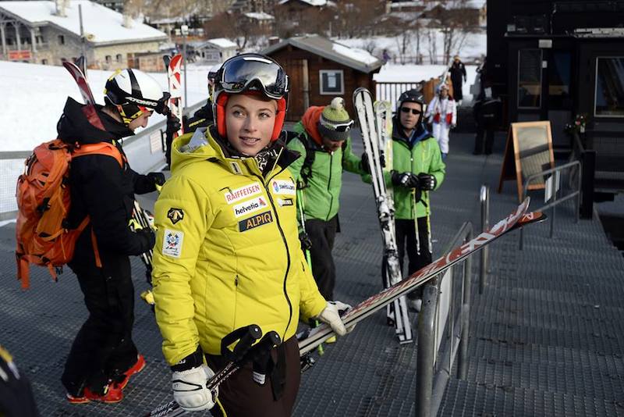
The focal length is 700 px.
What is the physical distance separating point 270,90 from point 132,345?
2.30m

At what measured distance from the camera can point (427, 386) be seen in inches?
110

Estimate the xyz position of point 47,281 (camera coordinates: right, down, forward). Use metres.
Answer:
(-2.30, 0.64, 6.12)

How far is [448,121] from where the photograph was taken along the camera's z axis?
1323 centimetres

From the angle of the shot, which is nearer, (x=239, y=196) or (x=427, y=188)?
(x=239, y=196)

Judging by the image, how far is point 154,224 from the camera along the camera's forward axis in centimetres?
250

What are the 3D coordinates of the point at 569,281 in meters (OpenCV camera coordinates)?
(2.41, 0.68, 6.54)

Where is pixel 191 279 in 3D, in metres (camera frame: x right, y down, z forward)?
(-0.43, 0.26, 2.52)

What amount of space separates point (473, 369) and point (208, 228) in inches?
105

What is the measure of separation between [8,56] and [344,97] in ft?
169

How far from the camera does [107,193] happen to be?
352 cm

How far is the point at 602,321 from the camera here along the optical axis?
5.50 meters

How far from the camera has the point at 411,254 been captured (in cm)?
570

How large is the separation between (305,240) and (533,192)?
6662 millimetres

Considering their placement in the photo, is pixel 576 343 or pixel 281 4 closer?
pixel 576 343

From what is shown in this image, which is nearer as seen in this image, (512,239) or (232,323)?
(232,323)

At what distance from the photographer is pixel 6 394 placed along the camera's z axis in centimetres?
116

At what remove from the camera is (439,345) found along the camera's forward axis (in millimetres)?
3357

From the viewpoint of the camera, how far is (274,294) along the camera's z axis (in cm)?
262

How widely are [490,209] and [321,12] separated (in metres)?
71.6

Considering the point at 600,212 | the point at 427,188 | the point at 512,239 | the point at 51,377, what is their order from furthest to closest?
the point at 600,212, the point at 512,239, the point at 427,188, the point at 51,377

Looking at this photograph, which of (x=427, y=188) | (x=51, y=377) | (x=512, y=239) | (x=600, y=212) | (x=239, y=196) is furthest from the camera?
(x=600, y=212)

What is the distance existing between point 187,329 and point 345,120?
104 inches
